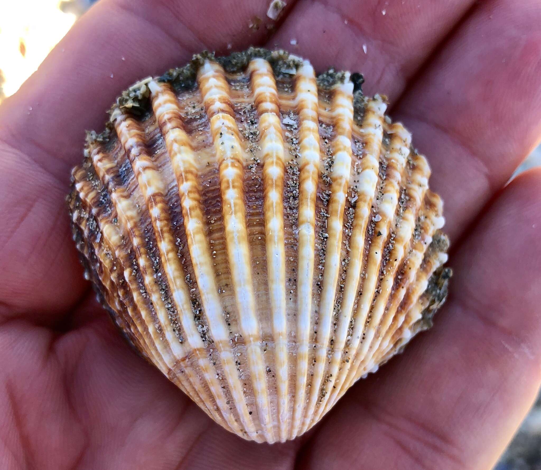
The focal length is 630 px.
Ignore everything else; how wide is the seashell?
(A) 5 cm (B) 10 cm
A
